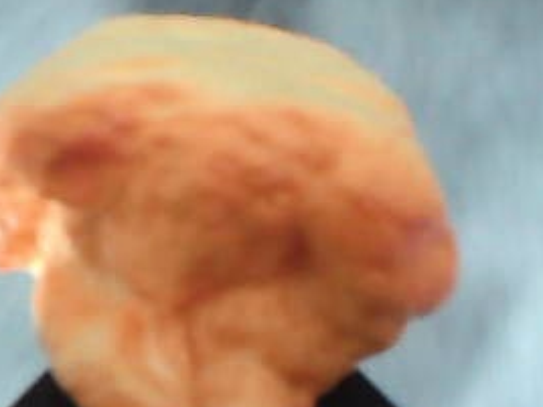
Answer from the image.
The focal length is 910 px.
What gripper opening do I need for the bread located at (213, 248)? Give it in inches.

Roughly 1.7 inches.

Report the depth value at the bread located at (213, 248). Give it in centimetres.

About 8.2 centimetres.

